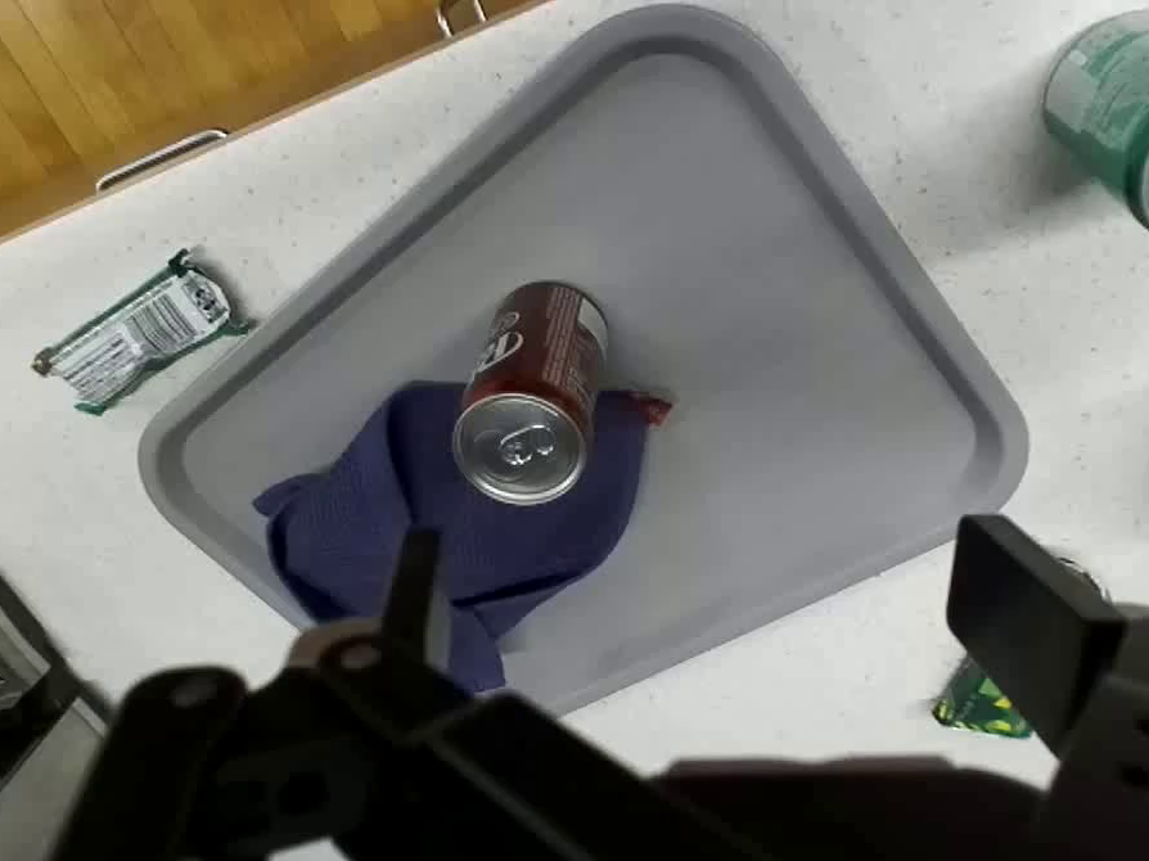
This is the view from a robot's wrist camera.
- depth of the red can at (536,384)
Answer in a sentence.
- The depth of the red can at (536,384) is 0.366 m.
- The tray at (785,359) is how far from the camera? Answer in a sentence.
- The tray at (785,359) lies at roughly 0.450 m from the camera.
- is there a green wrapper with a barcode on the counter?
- yes, left of the tray
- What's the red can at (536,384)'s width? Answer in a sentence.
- The span of the red can at (536,384) from edge to edge is 0.052 m.
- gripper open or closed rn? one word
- Open
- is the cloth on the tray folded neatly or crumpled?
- crumpled
